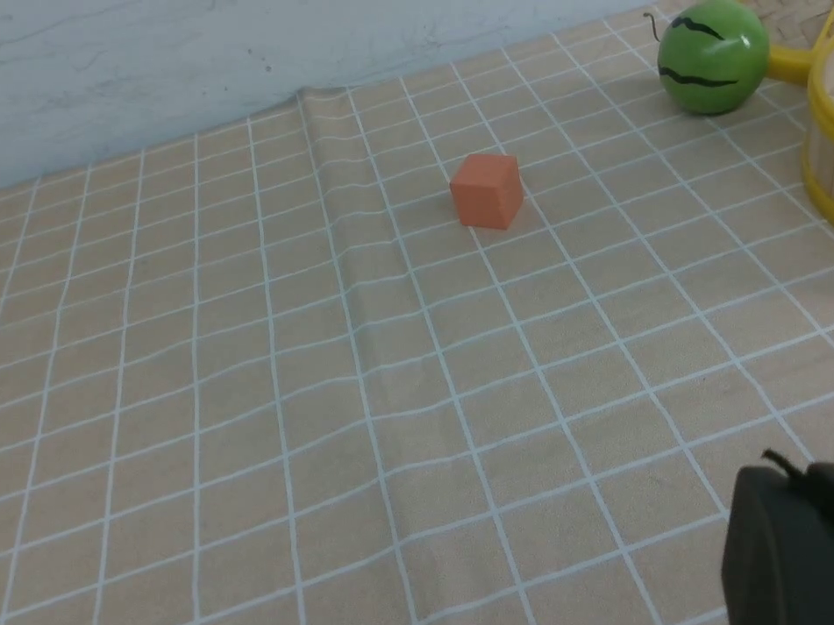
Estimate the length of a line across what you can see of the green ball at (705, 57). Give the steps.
True span ~ 7.4 cm
Opposite edges: (658, 57), (768, 57)
Span in the image = 768 - 658 = 110 px
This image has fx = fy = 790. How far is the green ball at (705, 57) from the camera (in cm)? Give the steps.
Depth = focal length * true span / span in the image = 790 * 7.4 / 110 = 53.1 cm
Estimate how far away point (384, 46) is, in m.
0.72
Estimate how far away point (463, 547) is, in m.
0.36
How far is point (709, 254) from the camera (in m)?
0.47
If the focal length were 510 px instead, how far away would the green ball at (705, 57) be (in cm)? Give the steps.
Depth = focal length * true span / span in the image = 510 * 7.4 / 110 = 34.3 cm
